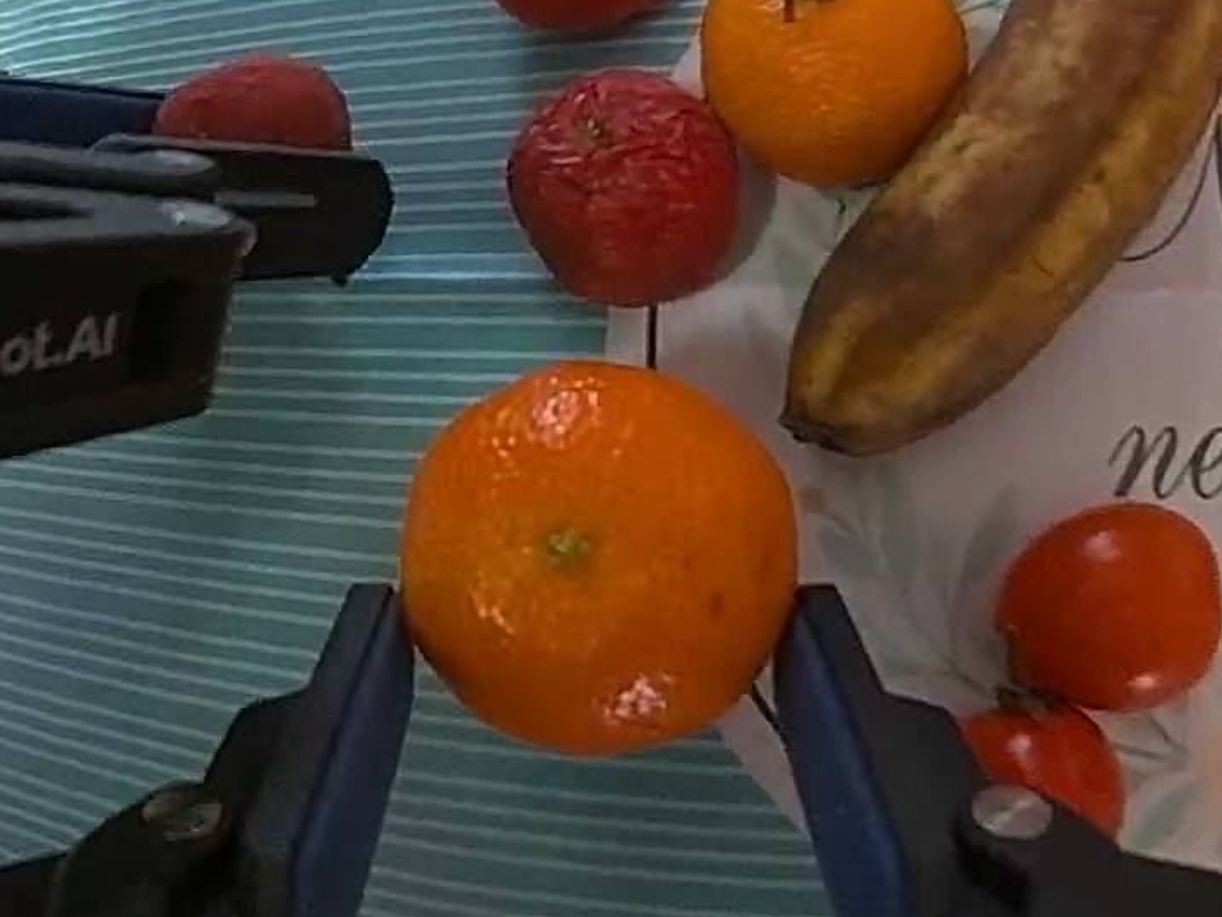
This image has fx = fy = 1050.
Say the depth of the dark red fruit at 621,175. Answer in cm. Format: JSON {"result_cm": 14.2}
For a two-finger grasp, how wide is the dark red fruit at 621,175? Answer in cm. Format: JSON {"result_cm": 3.1}
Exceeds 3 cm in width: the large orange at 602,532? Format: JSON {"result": true}
